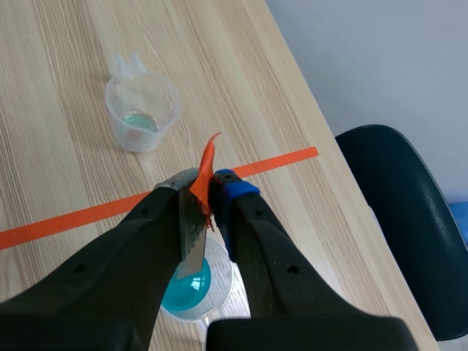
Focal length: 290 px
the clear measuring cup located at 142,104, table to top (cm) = 8.9
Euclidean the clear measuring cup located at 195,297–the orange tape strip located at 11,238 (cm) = 23.0
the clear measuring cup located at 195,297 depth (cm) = 37.0
